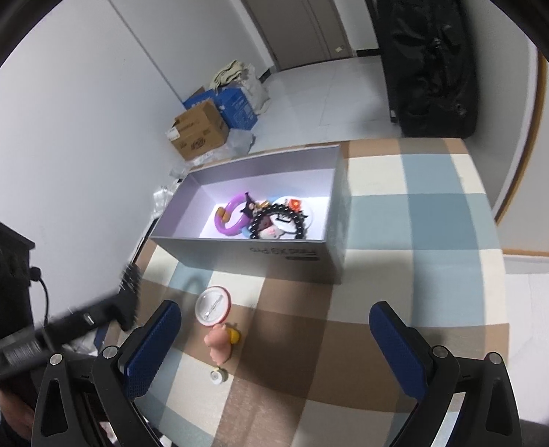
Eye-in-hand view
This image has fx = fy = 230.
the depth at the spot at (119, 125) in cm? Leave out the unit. 84.2
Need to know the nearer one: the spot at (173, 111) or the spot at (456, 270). spot at (456, 270)
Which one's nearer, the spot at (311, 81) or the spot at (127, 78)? spot at (127, 78)
